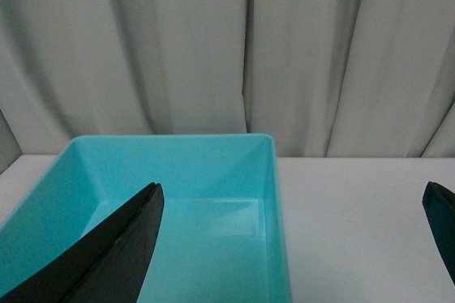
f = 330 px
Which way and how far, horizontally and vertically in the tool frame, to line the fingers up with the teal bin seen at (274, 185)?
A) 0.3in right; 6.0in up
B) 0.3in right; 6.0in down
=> B)
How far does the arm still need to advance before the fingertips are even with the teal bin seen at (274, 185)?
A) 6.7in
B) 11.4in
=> A)
